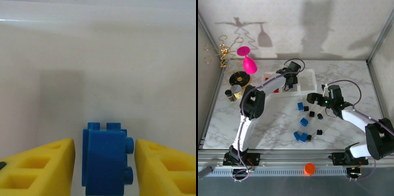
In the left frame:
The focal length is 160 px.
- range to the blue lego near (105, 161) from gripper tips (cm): 1.4
